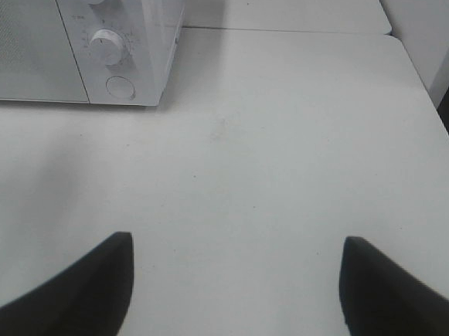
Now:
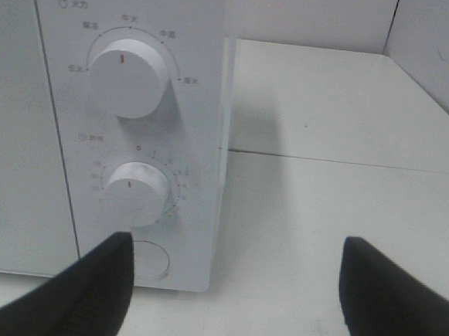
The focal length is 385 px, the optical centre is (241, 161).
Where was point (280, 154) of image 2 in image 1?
[222, 28]
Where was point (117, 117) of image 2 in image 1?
[89, 4]
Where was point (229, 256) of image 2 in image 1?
[176, 91]
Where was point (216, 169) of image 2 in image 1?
[147, 31]
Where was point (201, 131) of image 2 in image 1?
[133, 9]
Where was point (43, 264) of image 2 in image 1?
[66, 94]
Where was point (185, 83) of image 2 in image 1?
out of view
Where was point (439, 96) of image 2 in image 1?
out of view
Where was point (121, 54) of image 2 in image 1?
out of view
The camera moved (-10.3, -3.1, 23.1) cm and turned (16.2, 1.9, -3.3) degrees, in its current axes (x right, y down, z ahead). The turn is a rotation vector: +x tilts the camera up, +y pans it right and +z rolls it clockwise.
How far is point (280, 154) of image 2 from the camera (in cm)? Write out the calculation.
Match in image 1: (222, 28)
Lens distortion: small
With the camera's turn undone = (222, 28) rotated by (-16.2, -1.9, 3.3) degrees = (215, 140)
Disparity in x = 215 - 280 = -65 px
Pixels from centre = 215 - 241 = -26 px
Depth = (focal length × move right - pixels from centre × move ahead) / disparity = (385 × (-10.3) - (-26) × 23.1) / (-65) = (-3965.5 - (-600.6)) / (-65) = -3364.9 / (-65) = 51.8 cm
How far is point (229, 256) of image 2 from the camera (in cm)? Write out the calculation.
Match in image 1: (176, 91)
Lens distortion: small
With the camera's turn undone = (176, 91) rotated by (-16.2, -1.9, 3.3) degrees = (165, 197)
Disparity in x = 165 - 229 = -64 px
Pixels from centre = 165 - 241 = -76 px
Depth = (focal length × move right - pixels from centre × move ahead) / disparity = (385 × (-10.3) - (-76) × 23.1) / (-64) = (-3965.5 - (-1755.6)) / (-64) = -2209.9 / (-64) = 34.5 cm
